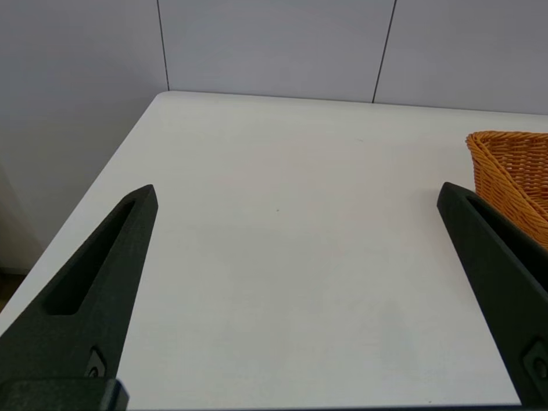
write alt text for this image A mostly empty white tabletop seen between dark gripper fingers, with part of a woven basket at the right edge.
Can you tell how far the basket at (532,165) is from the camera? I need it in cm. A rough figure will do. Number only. 48
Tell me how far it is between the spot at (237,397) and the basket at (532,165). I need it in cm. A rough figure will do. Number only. 46
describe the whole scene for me The camera looks over a white tabletop that is mostly bare, with grey panels behind it. Part of an orange-brown woven basket shows at the right edge. Dark gripper fingers frame the view on the left and right.
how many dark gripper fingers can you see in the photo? Two gripper fingers are visible.
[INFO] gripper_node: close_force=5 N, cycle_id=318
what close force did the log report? 5 N
